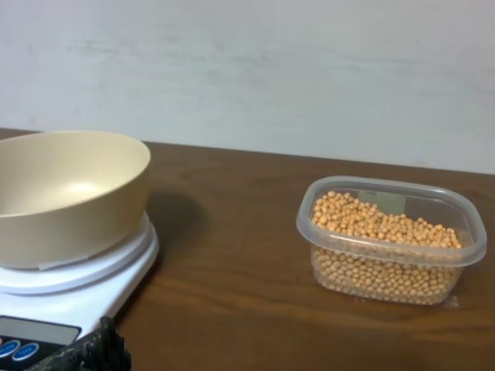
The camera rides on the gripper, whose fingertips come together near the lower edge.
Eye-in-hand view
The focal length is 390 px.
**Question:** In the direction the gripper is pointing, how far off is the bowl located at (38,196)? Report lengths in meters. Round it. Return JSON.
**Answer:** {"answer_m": 0.28}

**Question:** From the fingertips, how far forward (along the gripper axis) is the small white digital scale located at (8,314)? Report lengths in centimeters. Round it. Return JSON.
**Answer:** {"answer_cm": 16}

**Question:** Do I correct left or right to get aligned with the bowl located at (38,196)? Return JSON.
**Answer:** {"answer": "left"}

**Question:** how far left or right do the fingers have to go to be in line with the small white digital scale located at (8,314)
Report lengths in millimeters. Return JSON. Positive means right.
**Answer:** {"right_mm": -223}

